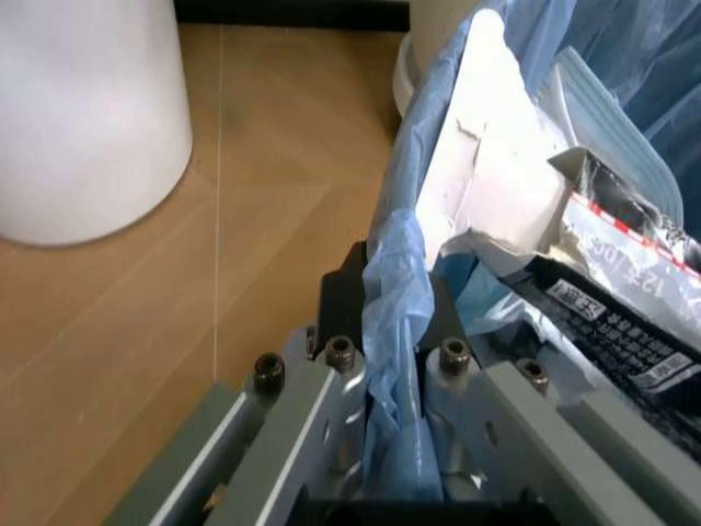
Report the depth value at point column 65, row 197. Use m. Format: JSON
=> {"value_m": 0.450}
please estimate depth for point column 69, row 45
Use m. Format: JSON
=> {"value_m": 0.365}
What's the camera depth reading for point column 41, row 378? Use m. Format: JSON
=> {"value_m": 0.422}
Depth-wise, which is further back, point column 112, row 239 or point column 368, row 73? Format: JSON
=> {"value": "point column 368, row 73"}
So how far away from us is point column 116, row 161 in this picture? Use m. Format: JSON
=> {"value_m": 0.465}
